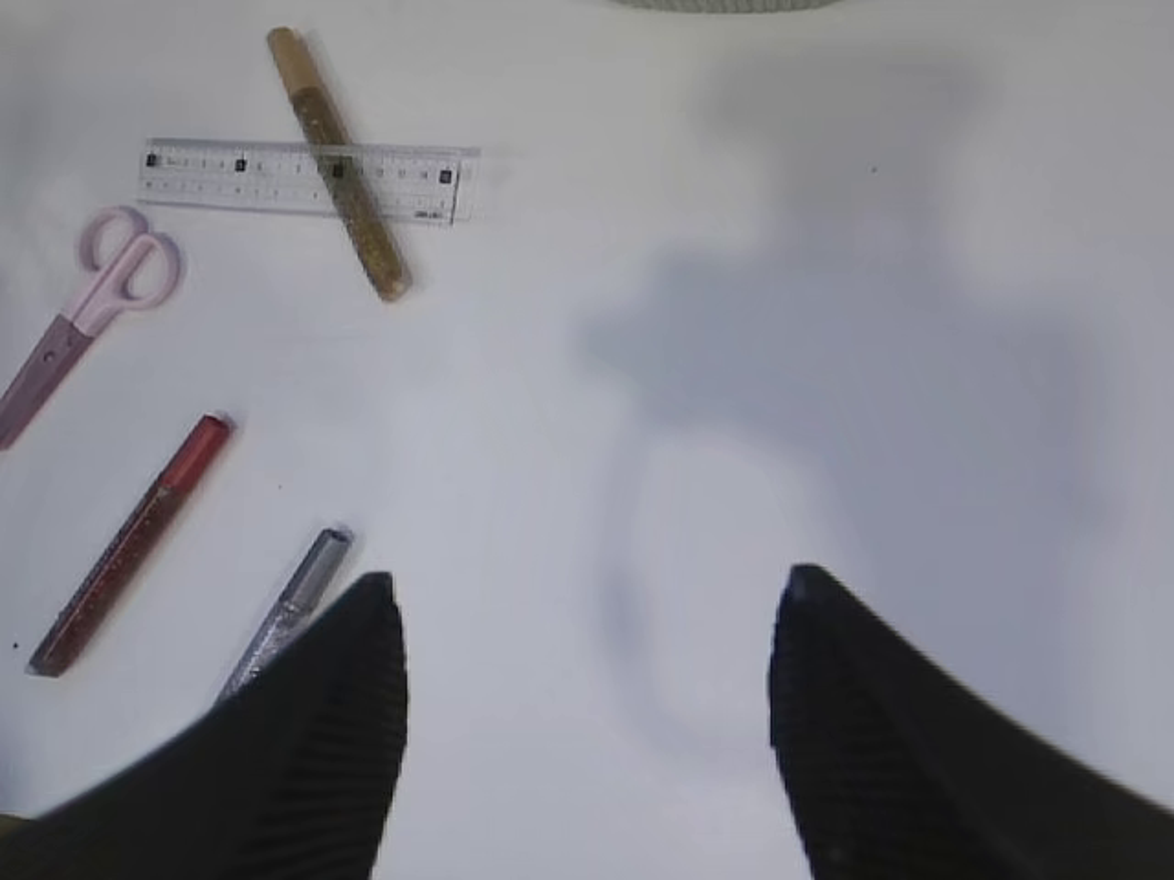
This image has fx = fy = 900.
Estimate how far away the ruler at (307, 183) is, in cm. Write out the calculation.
Physical span ~ 2.8 cm
Opposite edges: (307, 213), (309, 145)
Apparent span = sqrt((309 - 307)**2 + (213 - 145)**2) = 68 px
Depth = focal length * physical span / apparent span = 900 * 2.8 / 68 = 37.1 cm
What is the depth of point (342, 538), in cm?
35.9
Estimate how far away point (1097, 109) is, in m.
0.32
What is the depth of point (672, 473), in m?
0.34
